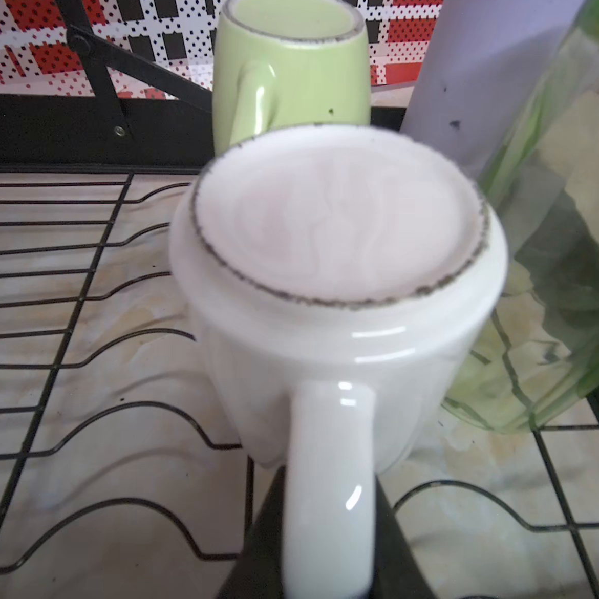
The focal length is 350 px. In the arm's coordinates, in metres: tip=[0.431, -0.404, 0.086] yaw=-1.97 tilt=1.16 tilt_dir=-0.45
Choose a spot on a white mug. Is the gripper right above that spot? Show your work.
White mug: at (336, 304)
Going straight down, the gripper lands at: (322, 483)
Offset right in the picture ≈ -0.004 m
Offset up in the picture ≈ 0.015 m
Picture right, in the arm's axes = (cos(yaw), sin(yaw)) = (cos(-1.97), sin(-1.97)) = (-0.389, -0.921)
Picture up, in the arm's axes = (-sin(yaw), cos(yaw)) = (0.921, -0.389)
Move = offset right · picture right + offset up · picture up = -0.004 · (-0.389, -0.921) + 0.015 · (0.921, -0.389) = (0.015, -0.002) m
New position = tip + move = (0.431, -0.404) + (0.015, -0.002) = (0.446, -0.406) m
Distance to move = √(0.015² + (-0.002)²) = 0.015 m
Lined up (within 0.02 m)? 0.015 < 0.02, so yes
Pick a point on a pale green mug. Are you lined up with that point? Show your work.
Pale green mug: at (293, 74)
Going straight down, the gripper lands at: (322, 483)
Offset right in the picture ≈ -0.016 m
Offset up in the picture ≈ 0.114 m
Picture right, in the arm's axes = (cos(yaw), sin(yaw)) = (cos(-1.97), sin(-1.97)) = (-0.389, -0.921)
Picture up, in the arm's axes = (-sin(yaw), cos(yaw)) = (0.921, -0.389)
Move = offset right · picture right + offset up · picture up = -0.016 · (-0.389, -0.921) + 0.114 · (0.921, -0.389) = (0.111, -0.030) m
New position = tip + move = (0.431, -0.404) + (0.111, -0.030) = (0.542, -0.434) m
Distance to move = √(0.111² + (-0.030)²) = 0.115 m
Lined up (within 0.02 m)? 0.115 ≥ 0.02, so no
